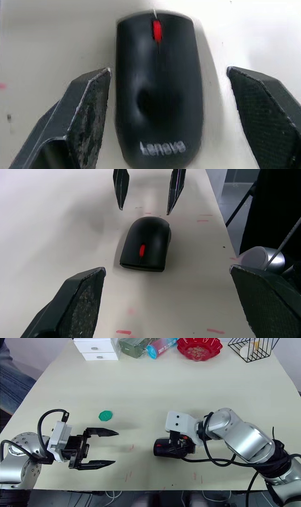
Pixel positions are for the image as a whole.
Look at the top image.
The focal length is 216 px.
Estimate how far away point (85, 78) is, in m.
0.079
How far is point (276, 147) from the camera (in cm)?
6.7
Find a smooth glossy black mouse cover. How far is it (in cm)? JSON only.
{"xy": [157, 95], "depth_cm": 13.2}
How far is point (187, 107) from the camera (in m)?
0.136
